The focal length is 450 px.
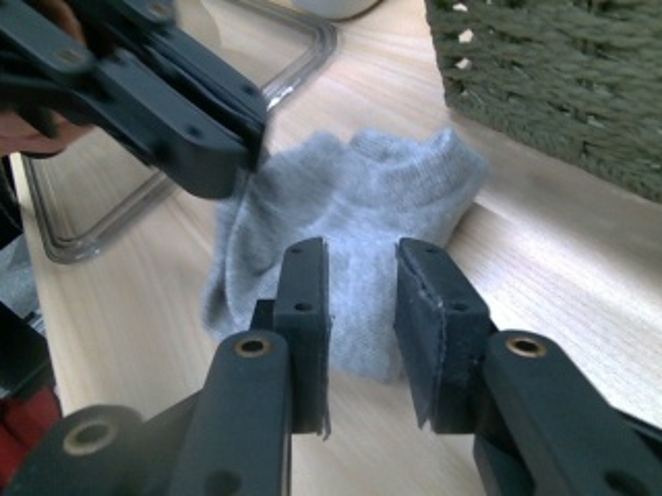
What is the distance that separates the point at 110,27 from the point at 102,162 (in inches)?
6.45

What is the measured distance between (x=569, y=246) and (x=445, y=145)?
5.5 centimetres

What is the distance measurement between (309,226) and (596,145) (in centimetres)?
9.4

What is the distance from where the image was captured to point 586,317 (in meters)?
0.12

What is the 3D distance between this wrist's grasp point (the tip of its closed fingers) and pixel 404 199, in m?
0.03

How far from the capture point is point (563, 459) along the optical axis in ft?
0.15

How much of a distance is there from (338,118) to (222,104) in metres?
0.11

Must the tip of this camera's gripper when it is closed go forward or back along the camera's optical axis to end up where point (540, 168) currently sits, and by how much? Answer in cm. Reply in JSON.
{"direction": "forward", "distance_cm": 4.3}

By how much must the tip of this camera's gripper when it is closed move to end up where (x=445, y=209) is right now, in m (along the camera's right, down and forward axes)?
(0.024, -0.017, 0.009)

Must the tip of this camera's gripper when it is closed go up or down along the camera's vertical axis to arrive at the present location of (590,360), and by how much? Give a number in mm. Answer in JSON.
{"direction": "down", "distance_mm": 23}

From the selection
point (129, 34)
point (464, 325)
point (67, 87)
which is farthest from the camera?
point (129, 34)

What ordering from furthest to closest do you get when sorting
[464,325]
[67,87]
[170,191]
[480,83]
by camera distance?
1. [170,191]
2. [480,83]
3. [67,87]
4. [464,325]

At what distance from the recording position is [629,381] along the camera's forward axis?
0.11m

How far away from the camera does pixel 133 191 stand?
0.24 meters

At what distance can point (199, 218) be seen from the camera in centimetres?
21.2

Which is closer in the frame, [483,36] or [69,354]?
[483,36]

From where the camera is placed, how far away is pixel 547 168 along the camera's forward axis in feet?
0.51

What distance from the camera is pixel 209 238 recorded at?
201 millimetres

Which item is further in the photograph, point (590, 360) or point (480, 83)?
point (480, 83)

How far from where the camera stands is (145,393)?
0.17 meters

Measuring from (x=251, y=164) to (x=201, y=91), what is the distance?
2.3cm

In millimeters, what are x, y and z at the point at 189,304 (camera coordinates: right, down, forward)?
(-59, 23, 184)

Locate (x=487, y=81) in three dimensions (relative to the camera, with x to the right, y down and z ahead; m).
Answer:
(0.055, -0.059, 0.160)

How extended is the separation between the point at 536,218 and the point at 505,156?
3.0 centimetres

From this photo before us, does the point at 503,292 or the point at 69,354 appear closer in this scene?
the point at 503,292

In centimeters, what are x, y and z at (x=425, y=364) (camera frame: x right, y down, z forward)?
(1.6, 1.9, 7.5)

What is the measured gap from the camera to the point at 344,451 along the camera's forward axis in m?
0.13
